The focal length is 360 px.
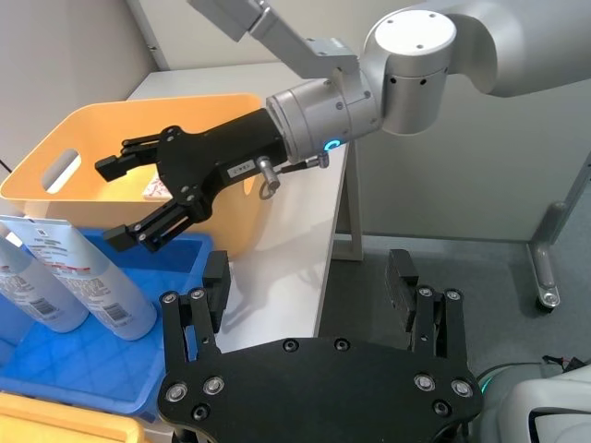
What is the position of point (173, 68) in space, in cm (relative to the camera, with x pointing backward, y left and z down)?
(-84.9, 28.6, -36.1)

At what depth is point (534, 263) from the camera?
1123 millimetres

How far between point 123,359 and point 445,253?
1141mm

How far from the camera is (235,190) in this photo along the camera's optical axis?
394 millimetres

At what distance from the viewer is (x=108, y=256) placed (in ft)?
1.516

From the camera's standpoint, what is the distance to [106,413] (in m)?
0.299

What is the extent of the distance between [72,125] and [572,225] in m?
1.551

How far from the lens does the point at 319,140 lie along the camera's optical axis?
0.893ft

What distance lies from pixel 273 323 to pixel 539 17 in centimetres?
34.9

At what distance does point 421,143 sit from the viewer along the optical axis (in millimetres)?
906

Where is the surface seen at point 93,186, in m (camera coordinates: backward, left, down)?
(-0.494, 0.276, -0.048)

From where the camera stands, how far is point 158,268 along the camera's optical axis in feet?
1.521

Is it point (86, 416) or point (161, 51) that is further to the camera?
point (161, 51)

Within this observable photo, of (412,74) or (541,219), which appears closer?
(412,74)

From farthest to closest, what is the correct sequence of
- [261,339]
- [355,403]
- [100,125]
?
[100,125] > [261,339] > [355,403]

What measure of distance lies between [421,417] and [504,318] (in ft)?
3.864

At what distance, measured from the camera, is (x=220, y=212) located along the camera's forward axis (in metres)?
0.390

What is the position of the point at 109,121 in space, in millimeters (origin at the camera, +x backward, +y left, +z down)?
(-473, 244, -132)

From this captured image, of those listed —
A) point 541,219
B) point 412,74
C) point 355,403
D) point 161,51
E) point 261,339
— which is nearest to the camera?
point 355,403

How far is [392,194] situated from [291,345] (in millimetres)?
975

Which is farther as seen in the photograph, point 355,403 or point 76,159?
point 76,159

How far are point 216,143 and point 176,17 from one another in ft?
2.095

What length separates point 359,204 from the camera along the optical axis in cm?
108.6
